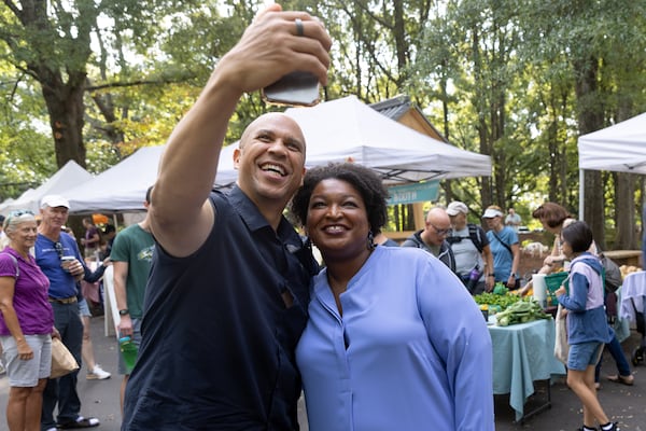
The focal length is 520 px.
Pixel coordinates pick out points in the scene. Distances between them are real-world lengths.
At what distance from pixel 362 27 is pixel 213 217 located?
20852 mm

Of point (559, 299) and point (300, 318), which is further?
point (559, 299)

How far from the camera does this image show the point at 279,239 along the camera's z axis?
1671 mm

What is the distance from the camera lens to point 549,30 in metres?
8.07

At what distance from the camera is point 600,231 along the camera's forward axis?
13.2 m

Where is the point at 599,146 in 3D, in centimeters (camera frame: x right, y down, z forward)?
(365, -92, 681)

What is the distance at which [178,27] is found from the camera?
1390 centimetres

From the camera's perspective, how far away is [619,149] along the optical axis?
6504 mm

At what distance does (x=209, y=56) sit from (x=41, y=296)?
11642 millimetres

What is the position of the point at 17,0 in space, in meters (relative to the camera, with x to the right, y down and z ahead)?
(-7.49, -5.27, 12.66)

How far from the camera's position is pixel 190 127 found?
109cm

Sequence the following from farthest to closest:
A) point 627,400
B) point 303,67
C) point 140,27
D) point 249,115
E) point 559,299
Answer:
point 249,115, point 140,27, point 627,400, point 559,299, point 303,67

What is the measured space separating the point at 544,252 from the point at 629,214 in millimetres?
5298

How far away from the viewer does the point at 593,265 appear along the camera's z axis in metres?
4.50

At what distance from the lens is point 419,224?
11.0 meters

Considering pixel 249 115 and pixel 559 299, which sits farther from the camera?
pixel 249 115

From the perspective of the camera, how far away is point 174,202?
1.11 meters

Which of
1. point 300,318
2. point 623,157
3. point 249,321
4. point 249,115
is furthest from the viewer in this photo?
point 249,115

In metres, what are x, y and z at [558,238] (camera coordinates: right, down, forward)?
(3.29, 0.32, 7.22)

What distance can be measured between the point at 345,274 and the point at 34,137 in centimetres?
2201

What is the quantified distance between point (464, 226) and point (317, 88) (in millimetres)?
6005

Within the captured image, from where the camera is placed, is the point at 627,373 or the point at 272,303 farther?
the point at 627,373

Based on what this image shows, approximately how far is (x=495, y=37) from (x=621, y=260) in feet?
18.4
